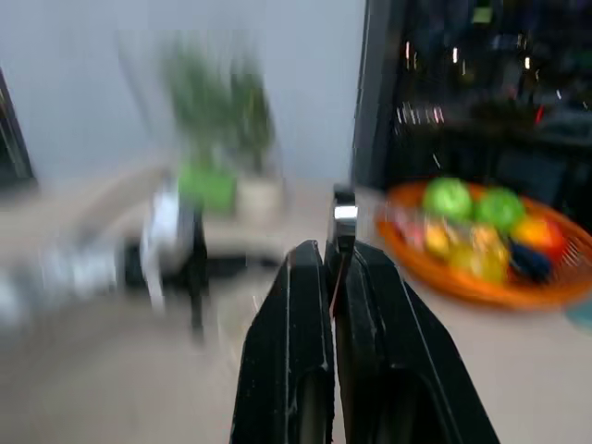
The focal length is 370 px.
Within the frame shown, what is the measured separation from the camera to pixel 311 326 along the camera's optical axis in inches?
2.51

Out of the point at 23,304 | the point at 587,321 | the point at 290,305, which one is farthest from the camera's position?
the point at 587,321

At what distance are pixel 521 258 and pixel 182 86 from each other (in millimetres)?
513

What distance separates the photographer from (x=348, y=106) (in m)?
0.884

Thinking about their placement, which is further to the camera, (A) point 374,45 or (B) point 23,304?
(A) point 374,45

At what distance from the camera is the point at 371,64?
2.758 ft

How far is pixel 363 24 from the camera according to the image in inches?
32.13

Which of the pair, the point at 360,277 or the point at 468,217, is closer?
the point at 360,277

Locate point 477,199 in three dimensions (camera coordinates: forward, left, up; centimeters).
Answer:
(54.8, -28.1, 3.4)

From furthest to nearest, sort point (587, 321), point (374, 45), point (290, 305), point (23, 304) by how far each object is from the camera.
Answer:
point (374, 45) → point (587, 321) → point (23, 304) → point (290, 305)

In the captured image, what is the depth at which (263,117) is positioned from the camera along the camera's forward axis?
56.3cm

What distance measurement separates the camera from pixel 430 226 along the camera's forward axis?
0.446m

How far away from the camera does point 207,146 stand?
0.571 meters

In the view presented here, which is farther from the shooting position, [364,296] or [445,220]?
[445,220]

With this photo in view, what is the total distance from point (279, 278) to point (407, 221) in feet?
1.395

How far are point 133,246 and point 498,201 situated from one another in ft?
1.613

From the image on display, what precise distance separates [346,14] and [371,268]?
0.888m

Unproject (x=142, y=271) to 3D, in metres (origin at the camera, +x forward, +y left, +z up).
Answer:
(0.298, 0.124, -0.041)

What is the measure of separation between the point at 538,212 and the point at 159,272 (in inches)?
20.46

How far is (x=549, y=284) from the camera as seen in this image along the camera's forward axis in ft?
1.383

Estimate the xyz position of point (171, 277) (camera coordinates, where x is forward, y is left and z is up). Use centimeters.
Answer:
(30.6, 10.3, -4.7)

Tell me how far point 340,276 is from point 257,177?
0.542 metres

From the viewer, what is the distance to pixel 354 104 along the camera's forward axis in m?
0.878
